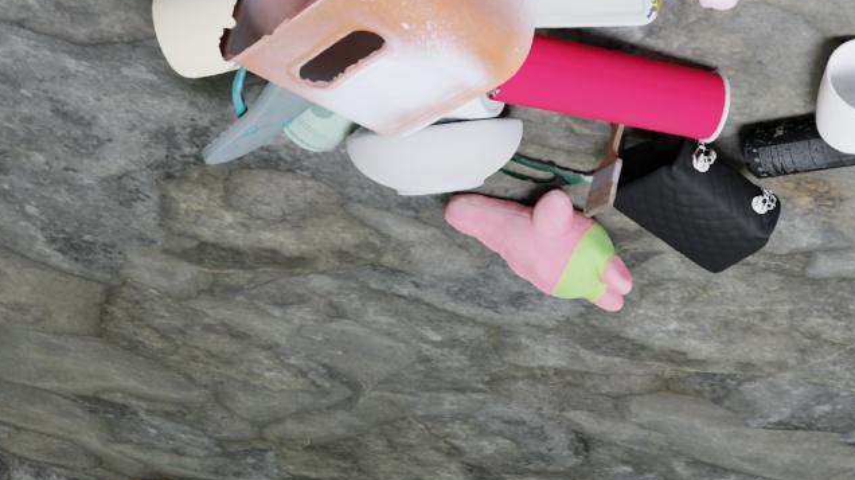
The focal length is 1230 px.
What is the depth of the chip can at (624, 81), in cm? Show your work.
Opposite edges: (518, 69), (728, 108)
True size across the line of sight ≈ 19.8 cm
Size in pixels = √((728 - 518)² + (108 - 69)²) = 214 px
Distance from the camera = focal length · true size / size in pixels = 1230 · 19.8 / 214 = 113.8 cm
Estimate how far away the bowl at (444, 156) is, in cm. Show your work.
Opposite edges: (348, 155), (522, 136)
True size across the line of sight ≈ 17.6 cm
Size in pixels = √((522 - 348)² + (155 - 136)²) = 175 px
Distance from the camera = focal length · true size / size in pixels = 1230 · 17.6 / 175 = 123.7 cm
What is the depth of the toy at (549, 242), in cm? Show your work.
Opposite edges: (462, 194), (619, 310)
True size across the line of sight ≈ 22.7 cm
Size in pixels = √((619 - 462)² + (310 - 194)²) = 195 px
Distance from the camera = focal length · true size / size in pixels = 1230 · 22.7 / 195 = 143.2 cm
